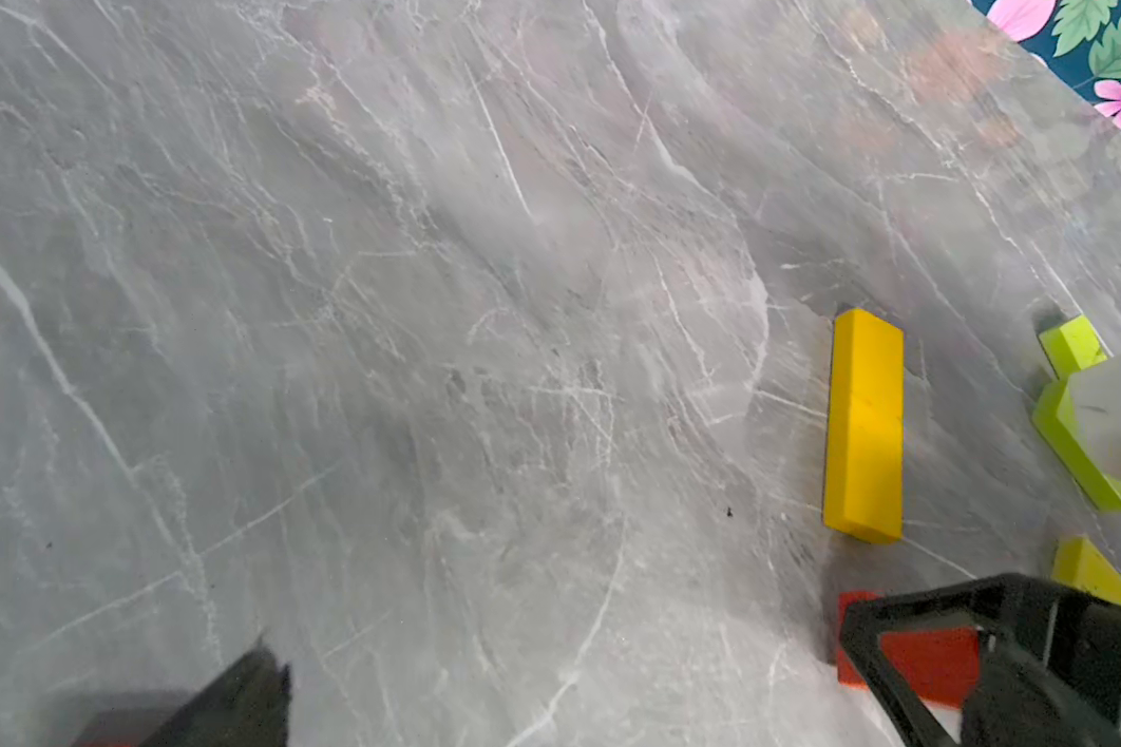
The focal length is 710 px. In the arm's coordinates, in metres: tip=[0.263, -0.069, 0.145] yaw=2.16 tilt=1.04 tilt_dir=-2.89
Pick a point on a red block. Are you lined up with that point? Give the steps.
Red block: at (936, 659)
Spot straight below the gripper: (416, 686)
Offset right in the image ~ 0.145 m
Offset up in the image ~ 0.005 m
Image right, in the arm's axes = (cos(yaw), sin(yaw)) = (cos(2.16), sin(2.16)) = (-0.556, 0.831)
Image up, in the arm's axes = (-sin(yaw), cos(yaw)) = (-0.831, -0.556)
Move = offset right * image right + offset up * image up = 0.145 * (-0.556, 0.831) + 0.005 * (-0.831, -0.556) = (-0.085, 0.118) m
Target = tip + move = (0.263, -0.069) + (-0.085, 0.118) = (0.178, 0.049) m
Distance to move = sqrt((-0.085)**2 + 0.118**2) = 0.145 m
Lined up (within 0.02 m)? 0.145 >= 0.02, so no
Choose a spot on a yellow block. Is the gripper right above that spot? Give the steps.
Yellow block: at (866, 391)
Spot straight below the gripper: (416, 686)
Offset right in the image ~ 0.168 m
Offset up in the image ~ 0.102 m
Image right, in the arm's axes = (cos(yaw), sin(yaw)) = (cos(2.16), sin(2.16)) = (-0.556, 0.831)
Image up, in the arm's axes = (-sin(yaw), cos(yaw)) = (-0.831, -0.556)
Move = offset right * image right + offset up * image up = 0.168 * (-0.556, 0.831) + 0.102 * (-0.831, -0.556) = (-0.178, 0.083) m
Target = tip + move = (0.263, -0.069) + (-0.178, 0.083) = (0.085, 0.014) m
Distance to move = sqrt((-0.178)**2 + 0.083**2) = 0.196 m
Lined up (within 0.02 m)? 0.196 >= 0.02, so no
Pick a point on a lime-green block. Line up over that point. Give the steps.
Lime-green block: at (1070, 343)
Spot straight below the gripper: (416, 686)
Offset right in the image ~ 0.320 m
Offset up in the image ~ 0.152 m
Image right, in the arm's axes = (cos(yaw), sin(yaw)) = (cos(2.16), sin(2.16)) = (-0.556, 0.831)
Image up, in the arm's axes = (-sin(yaw), cos(yaw)) = (-0.831, -0.556)
Move = offset right * image right + offset up * image up = 0.320 * (-0.556, 0.831) + 0.152 * (-0.831, -0.556) = (-0.304, 0.181) m
Target = tip + move = (0.263, -0.069) + (-0.304, 0.181) = (-0.041, 0.112) m
Distance to move = sqrt((-0.304)**2 + 0.181**2) = 0.354 m
Lined up before moving (within 0.02 m)? 0.354 >= 0.02, so no
